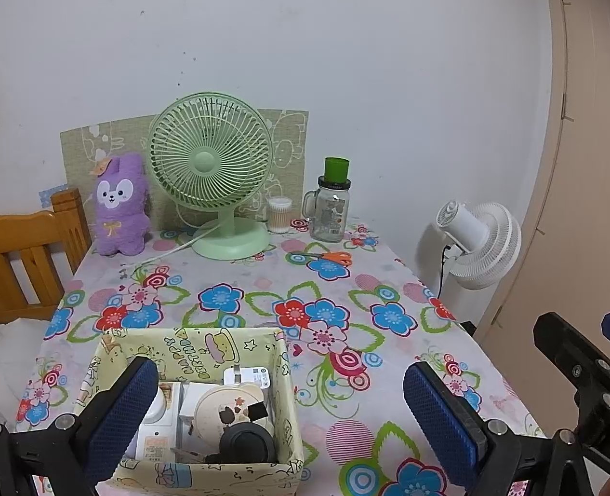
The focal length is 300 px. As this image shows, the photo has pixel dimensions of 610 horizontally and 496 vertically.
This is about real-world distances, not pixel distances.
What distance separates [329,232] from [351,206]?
191 mm

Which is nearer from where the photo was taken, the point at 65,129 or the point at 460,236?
the point at 65,129

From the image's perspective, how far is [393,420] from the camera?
0.988 feet

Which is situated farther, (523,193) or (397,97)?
(523,193)

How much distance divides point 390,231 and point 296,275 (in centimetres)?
47.3

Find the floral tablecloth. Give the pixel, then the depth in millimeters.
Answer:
(372, 285), 546 millimeters

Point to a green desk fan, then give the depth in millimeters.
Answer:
(210, 178), 458 millimeters

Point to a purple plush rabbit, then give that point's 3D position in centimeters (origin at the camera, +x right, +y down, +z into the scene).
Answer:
(120, 205), at (-37.8, -9.6, 52.3)

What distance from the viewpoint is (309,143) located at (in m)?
0.702

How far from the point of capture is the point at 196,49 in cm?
50.8

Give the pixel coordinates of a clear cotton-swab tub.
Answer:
(279, 214)

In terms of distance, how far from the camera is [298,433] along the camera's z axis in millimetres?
193

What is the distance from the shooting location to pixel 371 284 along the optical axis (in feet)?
1.800

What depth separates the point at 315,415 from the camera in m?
0.304

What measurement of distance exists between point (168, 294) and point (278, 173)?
399mm

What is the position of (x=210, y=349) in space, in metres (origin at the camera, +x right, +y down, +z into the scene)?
(-0.098, 0.106, 0.286)

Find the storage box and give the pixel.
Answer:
(198, 410)

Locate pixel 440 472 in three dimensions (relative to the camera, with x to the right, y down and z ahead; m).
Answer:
(0.162, 0.244, 0.236)

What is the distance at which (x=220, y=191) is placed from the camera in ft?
1.576

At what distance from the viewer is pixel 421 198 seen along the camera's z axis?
2.905 ft

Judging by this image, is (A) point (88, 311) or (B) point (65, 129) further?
(B) point (65, 129)

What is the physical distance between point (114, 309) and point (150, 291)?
7.5 cm
